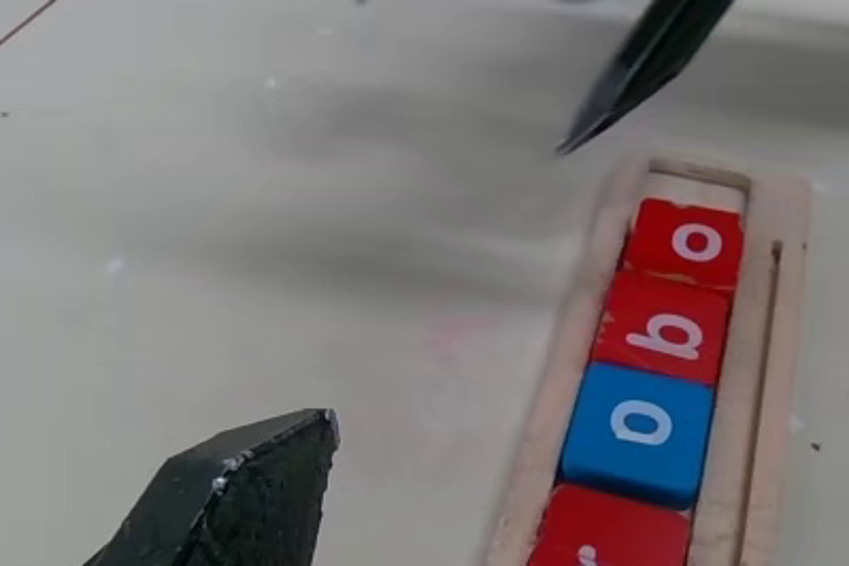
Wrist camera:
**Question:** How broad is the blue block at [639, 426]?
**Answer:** approximately 0.029 m

